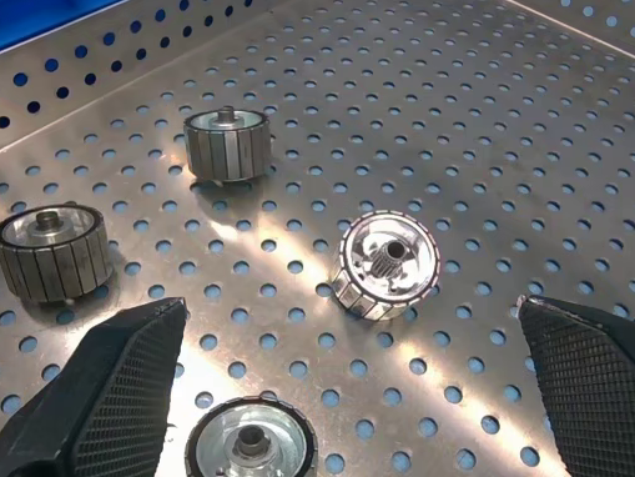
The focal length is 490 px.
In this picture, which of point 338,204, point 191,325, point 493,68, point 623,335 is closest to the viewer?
point 623,335

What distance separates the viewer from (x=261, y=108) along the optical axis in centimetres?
27.7

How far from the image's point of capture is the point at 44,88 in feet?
0.784

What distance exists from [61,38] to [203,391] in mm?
179

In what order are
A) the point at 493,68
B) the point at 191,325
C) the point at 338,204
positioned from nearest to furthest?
the point at 191,325
the point at 338,204
the point at 493,68

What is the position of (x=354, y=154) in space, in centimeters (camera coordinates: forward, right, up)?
(26.4, 2.0, 4.4)

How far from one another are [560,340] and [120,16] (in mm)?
252

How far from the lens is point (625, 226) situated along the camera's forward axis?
25.4cm

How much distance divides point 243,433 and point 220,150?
0.421 ft

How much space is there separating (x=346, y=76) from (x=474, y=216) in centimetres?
12.0

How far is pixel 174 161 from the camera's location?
0.812 feet

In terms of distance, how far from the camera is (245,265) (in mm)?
218

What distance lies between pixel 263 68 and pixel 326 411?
0.207 m

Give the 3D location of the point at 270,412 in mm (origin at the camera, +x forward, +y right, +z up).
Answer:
(148, -15, -53)

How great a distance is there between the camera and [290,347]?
196mm

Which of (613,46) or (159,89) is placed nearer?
(159,89)

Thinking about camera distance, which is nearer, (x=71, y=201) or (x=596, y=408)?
(x=596, y=408)

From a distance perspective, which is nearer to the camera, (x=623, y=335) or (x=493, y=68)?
(x=623, y=335)

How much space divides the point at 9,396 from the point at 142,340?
0.126m

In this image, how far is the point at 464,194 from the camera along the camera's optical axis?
0.832 feet

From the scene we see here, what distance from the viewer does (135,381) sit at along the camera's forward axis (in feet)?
0.241

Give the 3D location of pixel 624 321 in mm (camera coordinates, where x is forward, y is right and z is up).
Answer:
(80, 49, -13)

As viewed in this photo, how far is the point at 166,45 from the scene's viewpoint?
0.284 m
